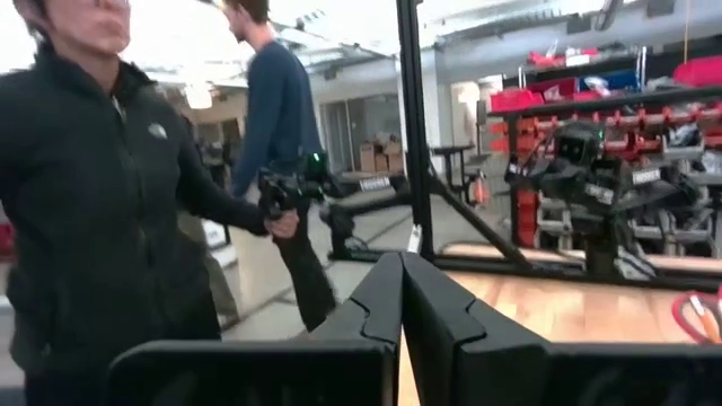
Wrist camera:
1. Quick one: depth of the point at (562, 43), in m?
4.51 meters.
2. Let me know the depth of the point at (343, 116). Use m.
5.78 meters.
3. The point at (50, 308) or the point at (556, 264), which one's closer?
The point at (50, 308).
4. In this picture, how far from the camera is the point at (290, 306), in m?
2.63 meters.
